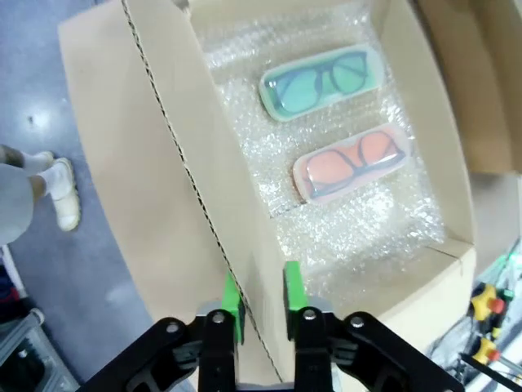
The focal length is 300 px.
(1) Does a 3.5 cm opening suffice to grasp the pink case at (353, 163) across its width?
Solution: No
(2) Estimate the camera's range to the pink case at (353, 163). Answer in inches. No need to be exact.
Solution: 14 in
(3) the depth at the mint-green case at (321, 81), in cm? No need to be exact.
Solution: 33 cm
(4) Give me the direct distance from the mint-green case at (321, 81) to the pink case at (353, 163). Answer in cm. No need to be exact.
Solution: 11 cm
